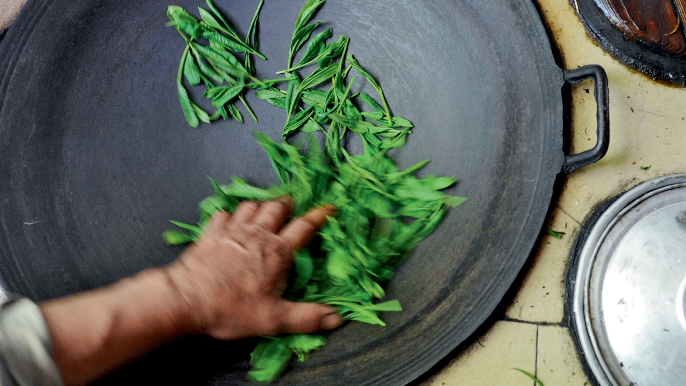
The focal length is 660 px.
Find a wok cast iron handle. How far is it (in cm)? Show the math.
Position in the image: (601, 114)
Opposite edges: (589, 163), (593, 64)
Apparent span = sqrt((593 - 589)^2 + (163 - 64)^2) = 99 px
Real span: about 11.2 cm
Depth = focal length * real span / apparent span = 660 * 11.2 / 99 = 74.7 cm
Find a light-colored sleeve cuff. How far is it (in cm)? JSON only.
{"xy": [30, 354], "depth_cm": 59.5}
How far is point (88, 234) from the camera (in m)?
0.805
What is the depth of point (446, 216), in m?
0.772
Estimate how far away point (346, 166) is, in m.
0.783
